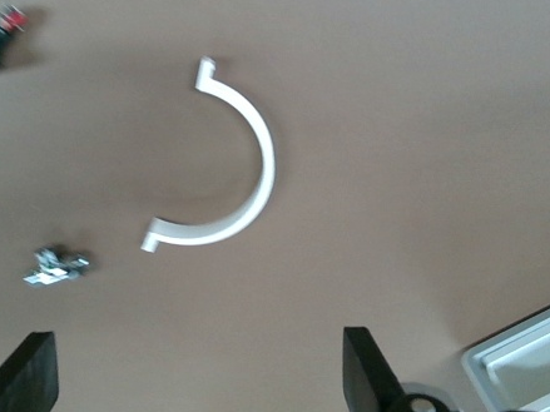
**Left or right: which way must the jaws travel to line up with the white curved strip seen at 163,232? Tell me briefly.**
For the white curved strip seen at 163,232, it's left.

**How far away along the pointing direction is the white curved strip seen at 163,232 from the gripper fingertips? Answer in cm. Tell me briefly.**
30.7 centimetres in the pointing direction.

